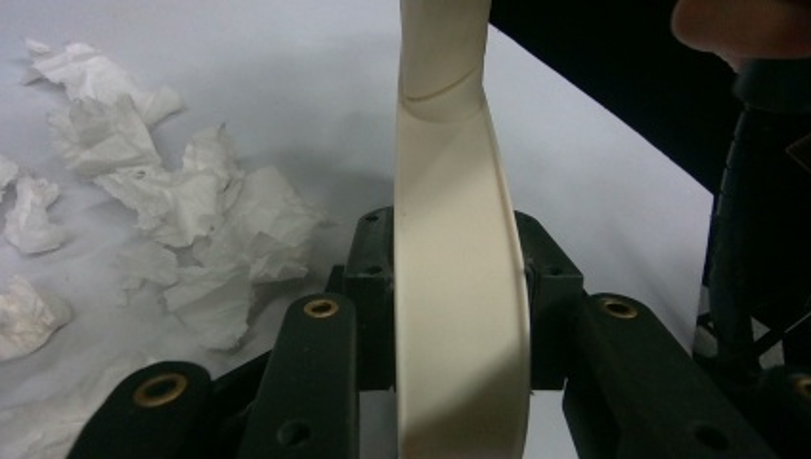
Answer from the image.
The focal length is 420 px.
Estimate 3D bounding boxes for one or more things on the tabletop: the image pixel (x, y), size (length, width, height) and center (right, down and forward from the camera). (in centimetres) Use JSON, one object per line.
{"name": "crumpled white tissue", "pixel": [92, 136], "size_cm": [4.4, 2.7, 3.1], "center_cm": [-11.2, -3.3, 15.2]}
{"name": "crumpled white tissue", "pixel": [268, 230], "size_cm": [5.5, 3.8, 2.6], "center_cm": [-5.2, -0.5, 16.2]}
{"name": "crumpled white tissue", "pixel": [175, 209], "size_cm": [4.9, 3.5, 2.1], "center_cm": [-8.0, -1.4, 15.9]}

